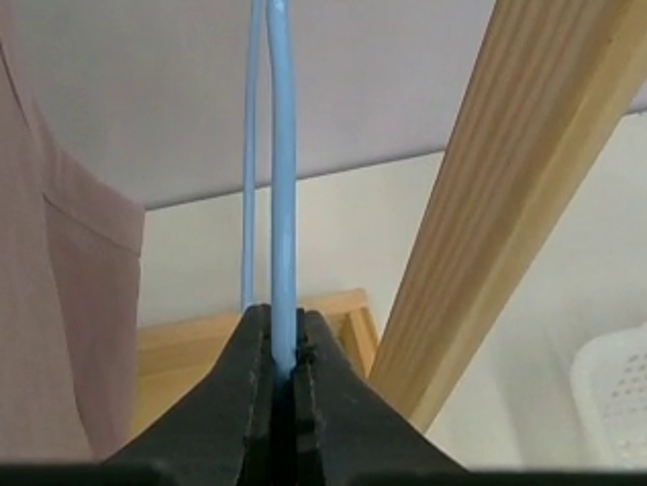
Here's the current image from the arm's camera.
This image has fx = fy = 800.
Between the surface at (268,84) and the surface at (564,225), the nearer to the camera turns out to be the surface at (268,84).
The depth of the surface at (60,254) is 37.7 centimetres.
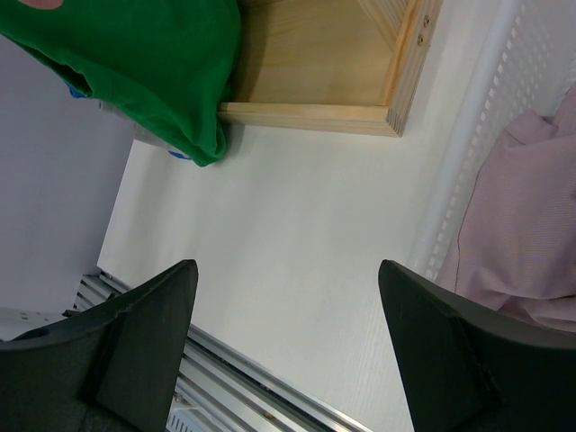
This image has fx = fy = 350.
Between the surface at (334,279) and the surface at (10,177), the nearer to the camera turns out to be the surface at (334,279).
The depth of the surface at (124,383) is 8.4 centimetres.
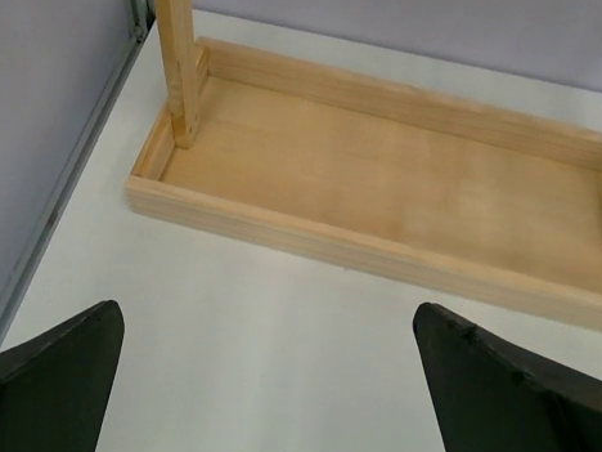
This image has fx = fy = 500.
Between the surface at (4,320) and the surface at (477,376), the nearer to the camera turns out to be the surface at (477,376).
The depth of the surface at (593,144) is 61.6 centimetres.
